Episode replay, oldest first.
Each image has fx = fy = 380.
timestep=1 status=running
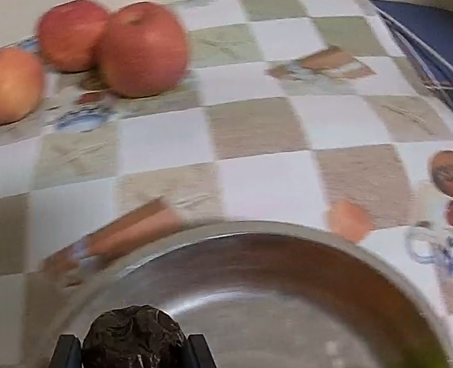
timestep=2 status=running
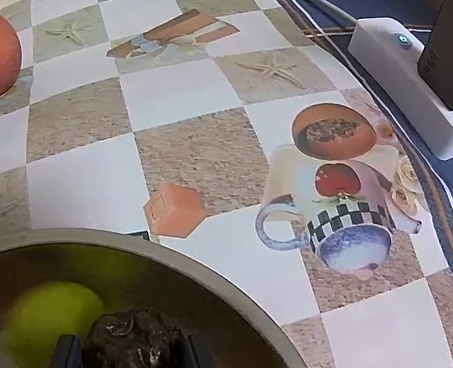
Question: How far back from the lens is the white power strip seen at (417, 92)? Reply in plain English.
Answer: 226 millimeters.

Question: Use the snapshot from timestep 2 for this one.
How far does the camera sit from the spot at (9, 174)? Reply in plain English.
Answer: Its depth is about 197 millimeters.

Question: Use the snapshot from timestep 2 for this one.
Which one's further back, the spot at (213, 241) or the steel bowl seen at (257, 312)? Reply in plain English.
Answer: I think the spot at (213, 241).

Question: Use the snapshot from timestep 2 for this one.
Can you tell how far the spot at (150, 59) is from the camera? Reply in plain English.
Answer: That's 263 millimeters.

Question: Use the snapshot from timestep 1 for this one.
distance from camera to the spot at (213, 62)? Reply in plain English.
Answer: It's roughly 336 millimeters from the lens.

